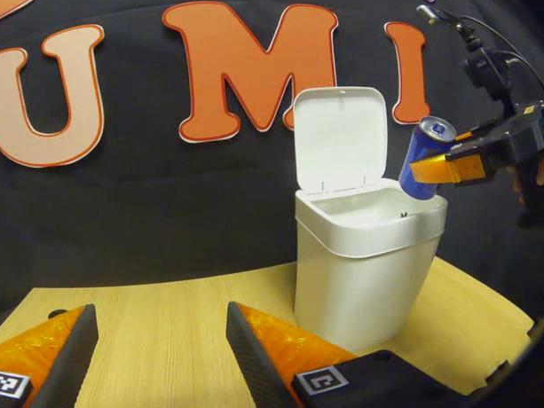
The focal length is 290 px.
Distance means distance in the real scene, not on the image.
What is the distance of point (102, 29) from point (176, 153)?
32.1 cm

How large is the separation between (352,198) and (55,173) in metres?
0.584

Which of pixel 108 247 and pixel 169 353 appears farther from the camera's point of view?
pixel 108 247

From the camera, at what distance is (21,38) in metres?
0.308

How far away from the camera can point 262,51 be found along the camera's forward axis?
477mm

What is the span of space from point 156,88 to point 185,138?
12.3 centimetres

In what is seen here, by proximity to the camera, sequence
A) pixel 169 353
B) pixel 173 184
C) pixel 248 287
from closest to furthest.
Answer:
1. pixel 169 353
2. pixel 173 184
3. pixel 248 287

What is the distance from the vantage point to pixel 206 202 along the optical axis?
58.0 cm

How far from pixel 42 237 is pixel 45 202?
10.6 centimetres

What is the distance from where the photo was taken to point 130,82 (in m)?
0.428

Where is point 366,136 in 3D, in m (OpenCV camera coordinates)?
(0.191, -0.137, 0.518)

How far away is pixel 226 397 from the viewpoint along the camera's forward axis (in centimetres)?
35.0

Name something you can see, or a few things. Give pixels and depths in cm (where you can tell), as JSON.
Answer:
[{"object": "blue can", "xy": [425, 158]}, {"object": "white bin", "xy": [362, 278], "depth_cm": 35.5}]

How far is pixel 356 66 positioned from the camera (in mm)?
560

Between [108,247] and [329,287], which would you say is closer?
[329,287]

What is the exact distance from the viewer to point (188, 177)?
0.543 m

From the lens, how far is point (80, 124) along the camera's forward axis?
423 mm

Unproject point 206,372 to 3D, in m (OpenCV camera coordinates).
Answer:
(-0.077, 0.328, 0.401)
